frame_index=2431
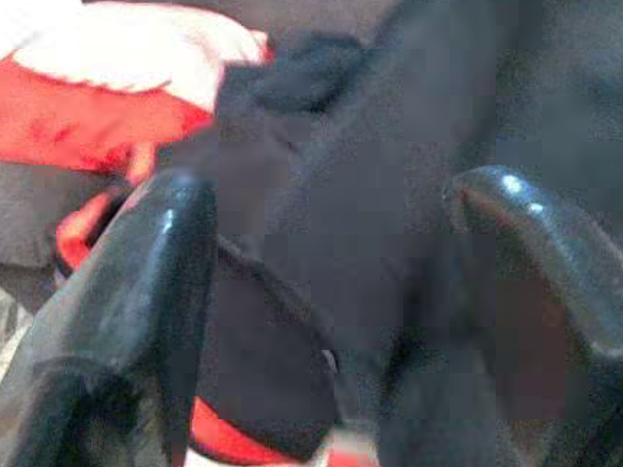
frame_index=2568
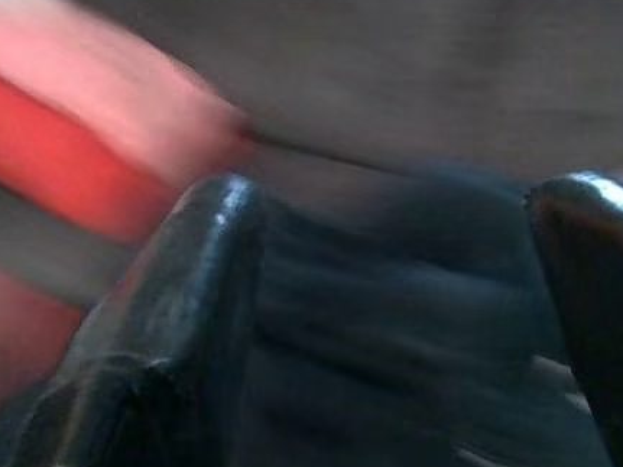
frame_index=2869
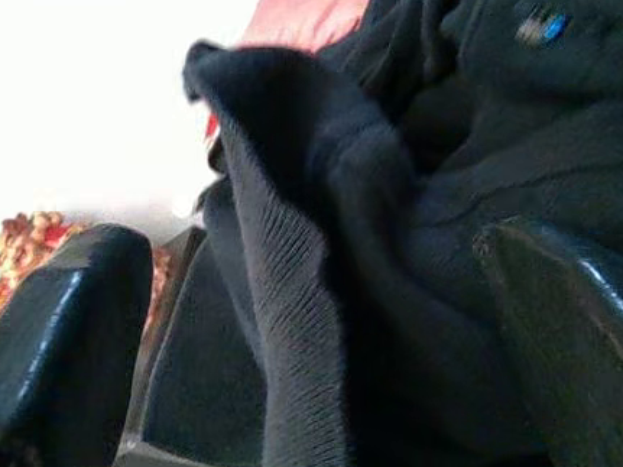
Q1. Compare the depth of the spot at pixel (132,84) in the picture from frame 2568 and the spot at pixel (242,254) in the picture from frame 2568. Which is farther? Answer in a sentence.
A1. The spot at pixel (132,84) in the picture from frame 2568 sits farther back.

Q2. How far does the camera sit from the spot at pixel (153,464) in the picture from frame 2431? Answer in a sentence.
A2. The spot at pixel (153,464) in the picture from frame 2431 sits about 2.6 inches away.

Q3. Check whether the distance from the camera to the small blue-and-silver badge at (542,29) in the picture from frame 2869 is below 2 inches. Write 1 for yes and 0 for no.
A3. 0

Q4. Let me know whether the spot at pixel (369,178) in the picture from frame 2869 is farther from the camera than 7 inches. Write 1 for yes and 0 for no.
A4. 0

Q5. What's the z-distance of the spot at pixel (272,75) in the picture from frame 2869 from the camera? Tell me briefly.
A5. Estimated at 5.5 inches.

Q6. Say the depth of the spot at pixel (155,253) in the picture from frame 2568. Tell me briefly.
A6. 2.8 inches from the camera.

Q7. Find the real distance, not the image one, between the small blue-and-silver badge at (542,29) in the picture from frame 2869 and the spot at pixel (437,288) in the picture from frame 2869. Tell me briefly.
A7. Around 2.2 inches.

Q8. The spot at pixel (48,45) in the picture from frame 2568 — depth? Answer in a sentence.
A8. It's 31.9 inches away.

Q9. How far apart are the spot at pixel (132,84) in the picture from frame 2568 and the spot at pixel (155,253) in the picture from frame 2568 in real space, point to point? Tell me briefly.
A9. Just about 33.9 inches.

